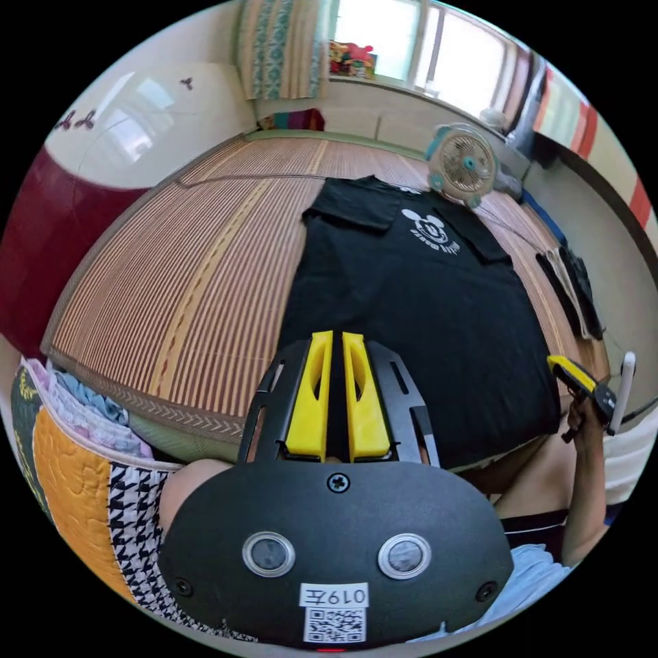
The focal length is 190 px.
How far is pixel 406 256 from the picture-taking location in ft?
1.342

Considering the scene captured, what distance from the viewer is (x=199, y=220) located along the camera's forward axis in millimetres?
438

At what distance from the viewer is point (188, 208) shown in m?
0.469

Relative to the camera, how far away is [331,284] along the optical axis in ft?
1.154

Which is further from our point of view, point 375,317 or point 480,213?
point 480,213

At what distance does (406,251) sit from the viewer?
416mm

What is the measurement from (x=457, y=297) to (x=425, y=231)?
8.96 inches

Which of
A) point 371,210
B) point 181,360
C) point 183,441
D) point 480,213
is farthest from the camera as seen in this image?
point 480,213

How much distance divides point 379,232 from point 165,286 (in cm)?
52.1

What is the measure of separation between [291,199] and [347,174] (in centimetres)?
33.7

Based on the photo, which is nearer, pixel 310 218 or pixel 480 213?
pixel 310 218

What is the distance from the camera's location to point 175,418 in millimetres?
225

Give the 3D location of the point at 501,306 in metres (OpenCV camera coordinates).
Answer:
(0.452, -0.073, 0.396)

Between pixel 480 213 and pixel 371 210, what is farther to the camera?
pixel 480 213

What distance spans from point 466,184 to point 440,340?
0.858 meters

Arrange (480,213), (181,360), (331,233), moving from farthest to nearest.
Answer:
(480,213)
(331,233)
(181,360)

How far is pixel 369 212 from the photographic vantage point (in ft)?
1.531

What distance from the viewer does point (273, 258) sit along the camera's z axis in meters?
0.382

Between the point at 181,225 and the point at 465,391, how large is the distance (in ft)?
2.752

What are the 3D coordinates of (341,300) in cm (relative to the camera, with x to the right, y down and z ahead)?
(1.6, -6.0, 33.9)

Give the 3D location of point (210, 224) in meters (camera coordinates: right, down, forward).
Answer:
(-0.347, -0.311, 0.431)

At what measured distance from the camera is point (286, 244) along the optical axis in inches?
15.92

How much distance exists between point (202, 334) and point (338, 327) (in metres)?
0.239
